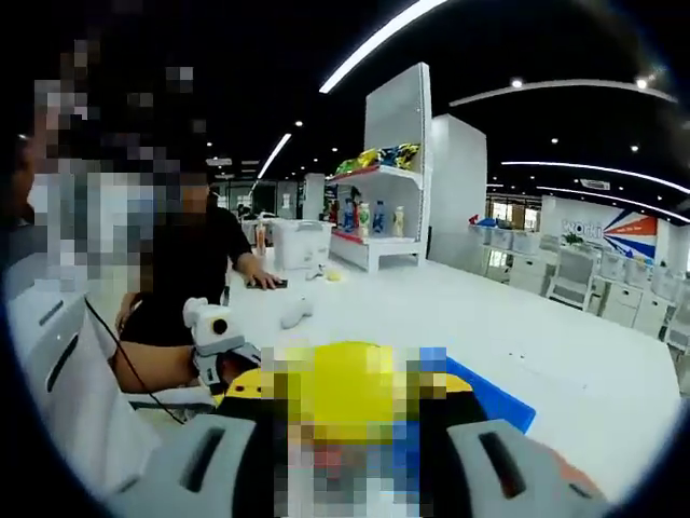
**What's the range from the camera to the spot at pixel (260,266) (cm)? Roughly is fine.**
Around 94 cm.

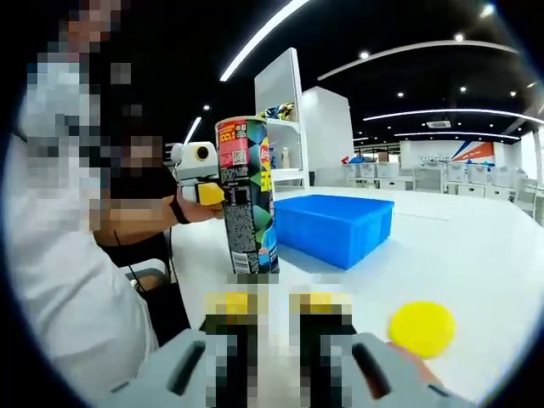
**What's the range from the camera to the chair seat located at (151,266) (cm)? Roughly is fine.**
Around 38 cm.

